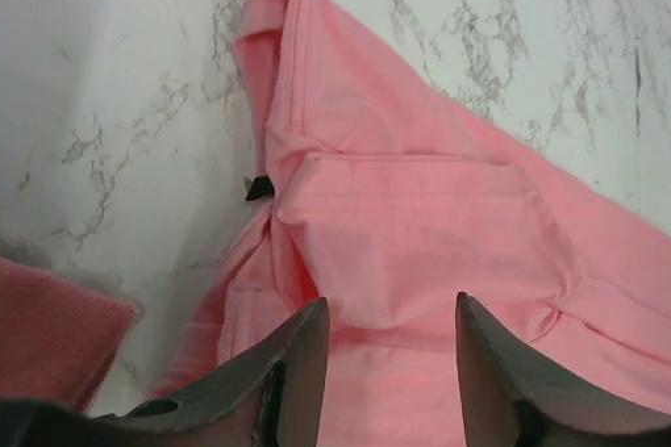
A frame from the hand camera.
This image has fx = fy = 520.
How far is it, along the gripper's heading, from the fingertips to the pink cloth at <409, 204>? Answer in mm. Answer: Around 102 millimeters forward.
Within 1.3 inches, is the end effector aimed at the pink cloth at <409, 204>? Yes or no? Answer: No.
